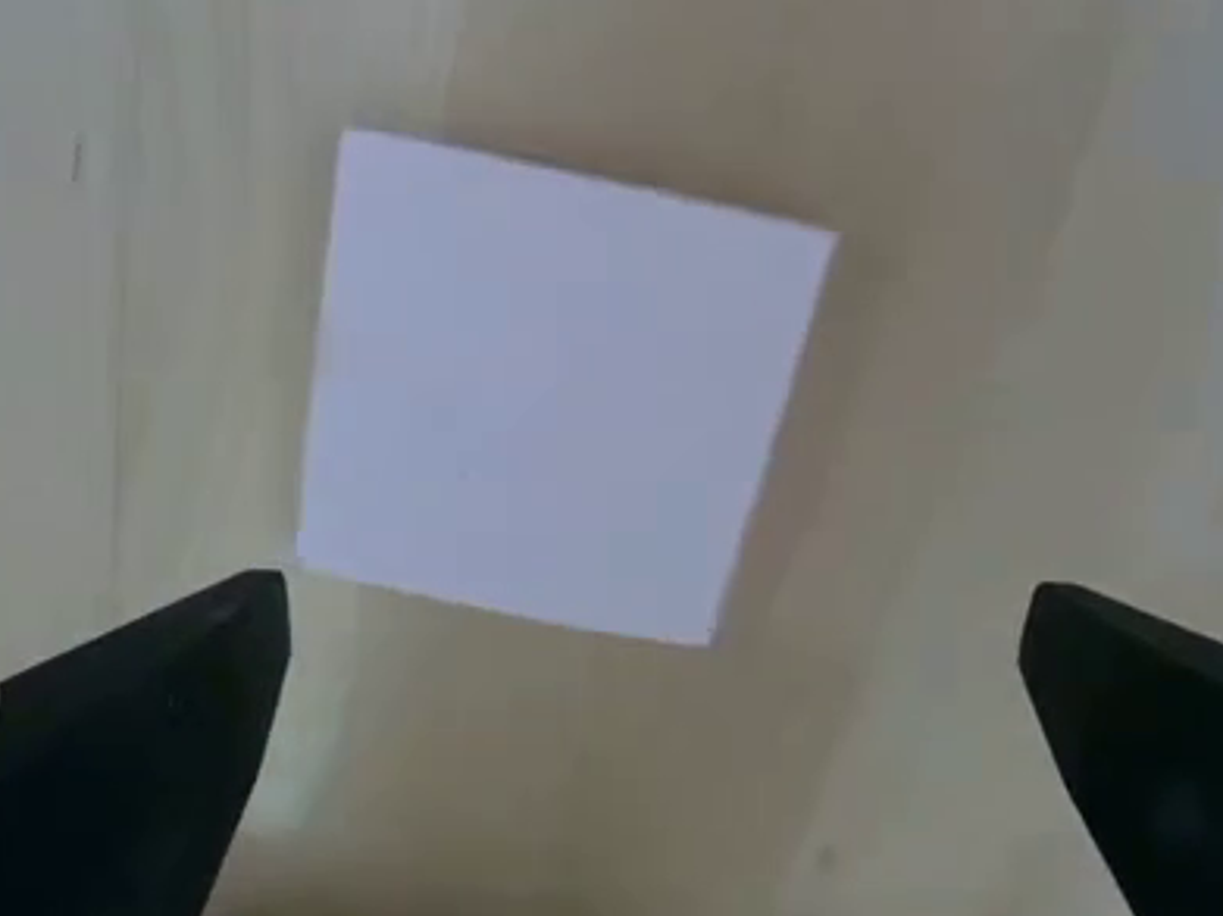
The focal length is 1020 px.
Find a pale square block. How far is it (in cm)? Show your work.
Location: (564, 392)
Edge pixels: (318, 344), (770, 444)
Size in the image = sqrt((770 - 318)**2 + (444 - 344)**2) = 463 px
Actual size ~ 7.8 cm
Distance = focal length * actual size / size in the image = 1020 * 7.8 / 463 = 17.2 cm
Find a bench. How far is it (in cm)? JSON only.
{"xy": [1183, 254], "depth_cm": 15.8}
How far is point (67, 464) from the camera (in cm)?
18.0
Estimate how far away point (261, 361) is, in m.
0.171
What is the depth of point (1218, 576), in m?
0.181
